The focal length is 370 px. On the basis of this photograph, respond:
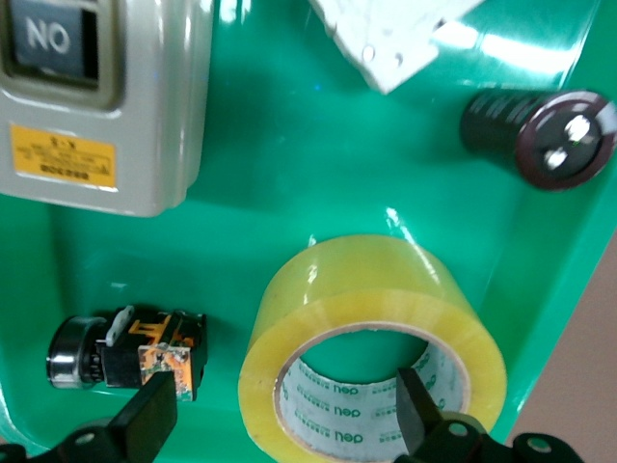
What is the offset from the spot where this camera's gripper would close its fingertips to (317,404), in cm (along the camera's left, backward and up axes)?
(-1.3, -3.0, -2.6)

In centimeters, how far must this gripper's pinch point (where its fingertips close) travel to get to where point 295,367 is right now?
3.5

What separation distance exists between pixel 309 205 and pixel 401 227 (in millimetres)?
44

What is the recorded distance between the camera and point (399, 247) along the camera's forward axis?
167mm

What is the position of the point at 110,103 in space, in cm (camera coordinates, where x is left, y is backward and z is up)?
(5.8, -10.6, 3.8)

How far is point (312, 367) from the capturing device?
21.1cm

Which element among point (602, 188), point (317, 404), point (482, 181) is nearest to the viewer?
point (602, 188)

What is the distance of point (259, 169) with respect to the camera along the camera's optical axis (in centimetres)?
16.5

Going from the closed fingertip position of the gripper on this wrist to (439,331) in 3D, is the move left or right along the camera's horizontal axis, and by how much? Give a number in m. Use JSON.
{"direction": "right", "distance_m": 0.058}

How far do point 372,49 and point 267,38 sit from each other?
5.0 cm

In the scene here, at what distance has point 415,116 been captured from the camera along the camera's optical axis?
155 millimetres

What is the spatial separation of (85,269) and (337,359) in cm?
14.1

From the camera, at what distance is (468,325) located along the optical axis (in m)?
0.14

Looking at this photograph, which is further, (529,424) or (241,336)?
(529,424)

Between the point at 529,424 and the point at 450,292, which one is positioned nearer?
the point at 450,292

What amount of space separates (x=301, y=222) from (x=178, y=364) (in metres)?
0.09

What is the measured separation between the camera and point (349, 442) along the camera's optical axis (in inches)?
7.26

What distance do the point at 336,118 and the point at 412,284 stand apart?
0.07 metres

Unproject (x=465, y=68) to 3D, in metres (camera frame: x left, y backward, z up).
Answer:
(-0.061, -0.147, 0.066)

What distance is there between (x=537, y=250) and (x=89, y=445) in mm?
177

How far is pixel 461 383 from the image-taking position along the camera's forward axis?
6.17 inches

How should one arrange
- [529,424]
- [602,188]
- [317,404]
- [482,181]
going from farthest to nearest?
[529,424], [317,404], [482,181], [602,188]

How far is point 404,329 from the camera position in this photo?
14.0cm

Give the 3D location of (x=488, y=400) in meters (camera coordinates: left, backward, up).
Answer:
(-0.075, -0.157, -0.070)

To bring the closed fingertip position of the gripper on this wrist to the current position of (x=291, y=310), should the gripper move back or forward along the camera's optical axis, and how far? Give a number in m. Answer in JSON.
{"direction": "back", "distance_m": 0.025}

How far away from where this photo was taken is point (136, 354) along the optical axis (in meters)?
0.17
